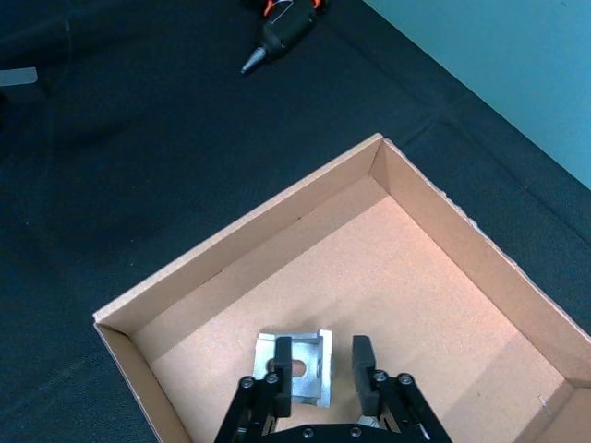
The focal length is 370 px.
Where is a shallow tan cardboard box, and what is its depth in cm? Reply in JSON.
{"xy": [362, 249], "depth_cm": 24.6}
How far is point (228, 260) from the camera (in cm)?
22.8
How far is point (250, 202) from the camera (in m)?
0.258
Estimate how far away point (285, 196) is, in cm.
21.6
